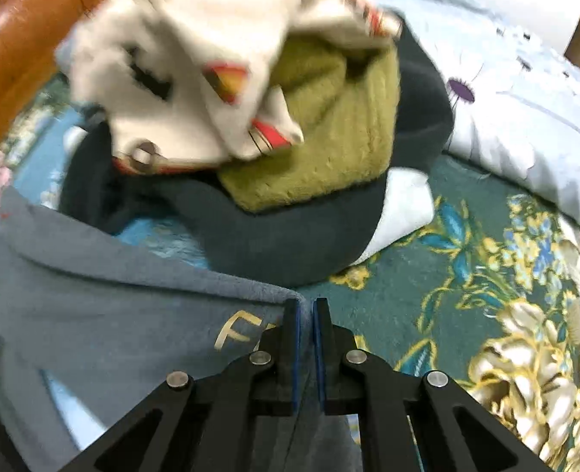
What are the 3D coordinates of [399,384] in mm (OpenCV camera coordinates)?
(30, 41, 60)

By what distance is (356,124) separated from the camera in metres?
0.136

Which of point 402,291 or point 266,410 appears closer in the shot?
point 266,410

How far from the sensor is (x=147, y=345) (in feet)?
0.447

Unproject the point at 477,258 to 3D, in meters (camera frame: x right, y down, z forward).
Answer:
(0.137, 0.017, 0.158)

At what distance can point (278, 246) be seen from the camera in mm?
150

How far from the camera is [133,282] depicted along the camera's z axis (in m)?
0.145

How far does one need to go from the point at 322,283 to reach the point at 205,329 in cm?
7.5

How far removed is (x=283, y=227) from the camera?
15.3cm

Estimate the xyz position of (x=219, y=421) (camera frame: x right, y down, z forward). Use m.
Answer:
(-0.017, 0.042, 0.048)

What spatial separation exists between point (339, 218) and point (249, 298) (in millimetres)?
69

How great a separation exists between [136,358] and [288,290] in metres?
0.110

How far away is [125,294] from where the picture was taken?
0.473 feet

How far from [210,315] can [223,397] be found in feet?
0.284

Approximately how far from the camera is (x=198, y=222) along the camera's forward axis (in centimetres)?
15.1

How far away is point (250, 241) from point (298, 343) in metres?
0.081

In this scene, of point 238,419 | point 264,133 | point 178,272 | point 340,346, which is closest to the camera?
point 238,419

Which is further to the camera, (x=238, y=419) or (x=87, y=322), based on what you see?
(x=87, y=322)

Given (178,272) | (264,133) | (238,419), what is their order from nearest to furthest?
(238,419), (264,133), (178,272)

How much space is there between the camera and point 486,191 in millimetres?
180

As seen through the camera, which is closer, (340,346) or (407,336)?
(340,346)

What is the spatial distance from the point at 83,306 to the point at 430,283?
0.244m

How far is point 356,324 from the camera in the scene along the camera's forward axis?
0.147m
